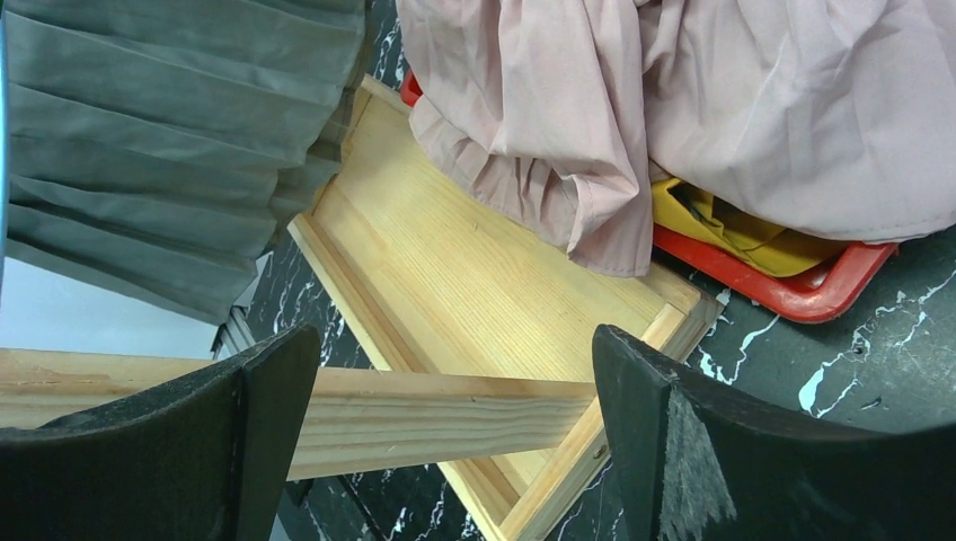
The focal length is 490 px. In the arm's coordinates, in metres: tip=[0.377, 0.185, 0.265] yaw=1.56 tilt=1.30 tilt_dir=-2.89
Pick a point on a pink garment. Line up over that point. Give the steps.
Pink garment: pixel (781, 98)
Going straight down, the gripper lands at: (714, 386)
Gap right in the picture ~ 0.088 m
Gap up in the picture ~ 0.097 m
Picture right, in the arm's axes = (cos(yaw), sin(yaw)) = (cos(1.56), sin(1.56)) = (0.011, 1.000)
Picture up, in the arm's axes = (-sin(yaw), cos(yaw)) = (-1.000, 0.011)
Move = gap right * picture right + gap up * picture up = 0.088 * (0.011, 1.000) + 0.097 * (-1.000, 0.011) = (-0.096, 0.089) m
Target = tip + move = (0.377, 0.185) + (-0.096, 0.089) = (0.281, 0.274) m
Distance to move = sqrt((-0.096)**2 + 0.089**2) = 0.131 m
Lined up already (within 0.02 m)? 0.131 >= 0.02, so no
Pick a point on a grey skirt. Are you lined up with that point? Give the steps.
Grey skirt: pixel (180, 96)
Going straight down, the gripper lands at: (714, 386)
Gap right in the picture ~ -0.318 m
Gap up in the picture ~ 0.251 m
Picture right, in the arm's axes = (cos(yaw), sin(yaw)) = (cos(1.56), sin(1.56)) = (0.011, 1.000)
Picture up, in the arm's axes = (-sin(yaw), cos(yaw)) = (-1.000, 0.011)
Move = gap right * picture right + gap up * picture up = -0.318 * (0.011, 1.000) + 0.251 * (-1.000, 0.011) = (-0.254, -0.315) m
Target = tip + move = (0.377, 0.185) + (-0.254, -0.315) = (0.123, -0.130) m
Distance to move = sqrt((-0.254)**2 + (-0.315)**2) = 0.405 m
Lined up (within 0.02 m)? 0.405 >= 0.02, so no
